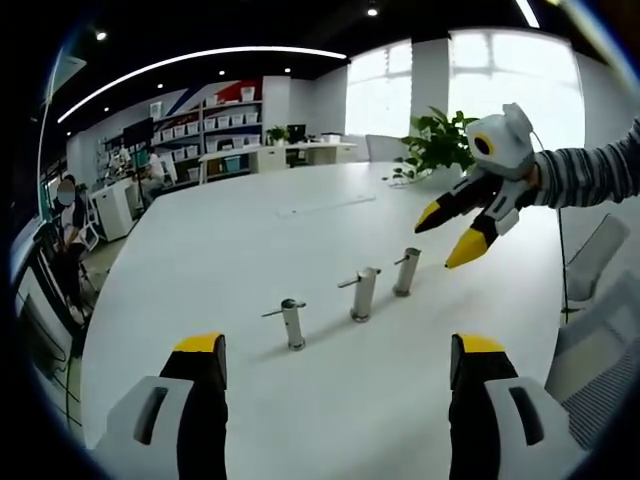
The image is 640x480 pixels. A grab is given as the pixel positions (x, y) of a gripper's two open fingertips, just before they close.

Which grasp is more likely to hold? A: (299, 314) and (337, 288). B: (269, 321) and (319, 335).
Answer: B

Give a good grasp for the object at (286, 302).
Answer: [[270, 338], [318, 311]]

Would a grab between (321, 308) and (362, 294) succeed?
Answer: No

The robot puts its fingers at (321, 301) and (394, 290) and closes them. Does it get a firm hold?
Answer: Yes

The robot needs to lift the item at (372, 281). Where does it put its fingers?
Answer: [[327, 299], [389, 291]]

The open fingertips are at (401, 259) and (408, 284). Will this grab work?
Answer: Yes

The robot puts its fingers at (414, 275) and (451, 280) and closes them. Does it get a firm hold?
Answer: No

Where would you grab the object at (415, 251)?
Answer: [[395, 269], [420, 272]]

